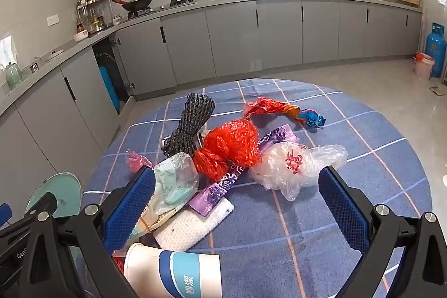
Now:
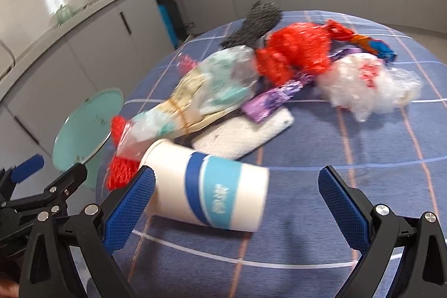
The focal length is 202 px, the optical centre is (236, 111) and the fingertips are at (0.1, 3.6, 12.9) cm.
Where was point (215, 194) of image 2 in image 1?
[185, 282]
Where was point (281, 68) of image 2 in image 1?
[217, 166]
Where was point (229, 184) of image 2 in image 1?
[193, 274]
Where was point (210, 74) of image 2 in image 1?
[159, 183]
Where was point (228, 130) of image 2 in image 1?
[182, 224]
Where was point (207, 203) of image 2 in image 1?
[180, 287]
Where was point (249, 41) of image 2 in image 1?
[187, 141]
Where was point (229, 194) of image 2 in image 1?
[195, 281]
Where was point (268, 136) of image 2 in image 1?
[215, 223]
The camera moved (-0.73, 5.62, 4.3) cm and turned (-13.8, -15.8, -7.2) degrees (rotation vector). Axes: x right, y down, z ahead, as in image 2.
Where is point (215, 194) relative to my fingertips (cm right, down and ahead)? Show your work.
In image 1: (185, 282)
Lens distortion: too large to triangulate
Estimated depth ≈ 12.2 cm
Right of the camera ≈ -1.3 cm
Down from the camera ≈ 5.3 cm
Offset = (right, down, depth) - fingertips = (-1.3, 5.3, 12.2) - (0.1, 3.6, 12.9) = (-1.4, 1.7, -0.7) cm
Is that point where the fingertips would close? maybe
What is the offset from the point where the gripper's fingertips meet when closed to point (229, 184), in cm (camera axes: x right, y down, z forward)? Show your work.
In image 1: (193, 274)
Lens distortion: too large to triangulate
Estimated depth ≈ 12.6 cm
Right of the camera ≈ -0.4 cm
Down from the camera ≈ 4.8 cm
Offset = (right, down, depth) - fingertips = (-0.4, 4.8, 12.6) - (0.1, 3.6, 12.9) = (-0.5, 1.2, -0.3) cm
Is that point where the fingertips would close? yes
